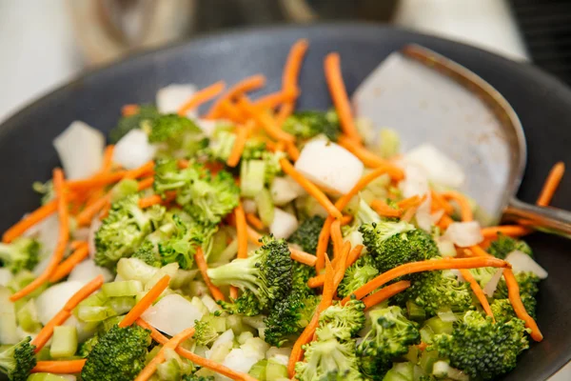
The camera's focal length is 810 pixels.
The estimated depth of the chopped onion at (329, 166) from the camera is 31.3 centimetres.
